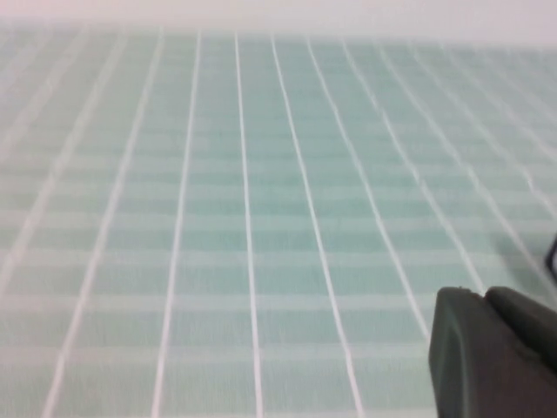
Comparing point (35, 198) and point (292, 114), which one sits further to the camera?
point (292, 114)

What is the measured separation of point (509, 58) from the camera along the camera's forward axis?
789 millimetres

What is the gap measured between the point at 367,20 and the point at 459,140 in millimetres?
328

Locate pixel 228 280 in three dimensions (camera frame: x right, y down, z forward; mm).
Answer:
(-34, 46, 376)

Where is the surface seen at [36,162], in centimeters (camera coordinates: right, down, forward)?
(-22.8, -5.2, 50.3)

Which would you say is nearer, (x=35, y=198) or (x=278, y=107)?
(x=35, y=198)

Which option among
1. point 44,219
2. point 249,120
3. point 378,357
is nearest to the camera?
point 378,357

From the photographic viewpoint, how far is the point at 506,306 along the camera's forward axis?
0.100 metres

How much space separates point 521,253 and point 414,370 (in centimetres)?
15.7

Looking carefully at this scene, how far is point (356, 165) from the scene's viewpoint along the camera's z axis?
0.520 metres

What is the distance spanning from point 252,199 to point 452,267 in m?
0.175

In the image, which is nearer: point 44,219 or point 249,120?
point 44,219

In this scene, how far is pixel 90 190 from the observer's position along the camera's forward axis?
46.7 cm

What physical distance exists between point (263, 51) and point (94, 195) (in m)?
0.424

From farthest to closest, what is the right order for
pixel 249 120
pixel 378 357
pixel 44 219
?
1. pixel 249 120
2. pixel 44 219
3. pixel 378 357

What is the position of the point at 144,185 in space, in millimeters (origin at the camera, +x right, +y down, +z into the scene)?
(-119, -29, 477)

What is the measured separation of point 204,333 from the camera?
33.6 centimetres

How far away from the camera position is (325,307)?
1.173 feet

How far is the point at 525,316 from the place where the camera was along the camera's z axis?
3.78 inches

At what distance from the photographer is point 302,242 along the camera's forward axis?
0.415 meters

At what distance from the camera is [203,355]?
32.1 centimetres

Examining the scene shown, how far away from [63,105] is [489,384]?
24.41 inches

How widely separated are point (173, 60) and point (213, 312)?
0.497 metres
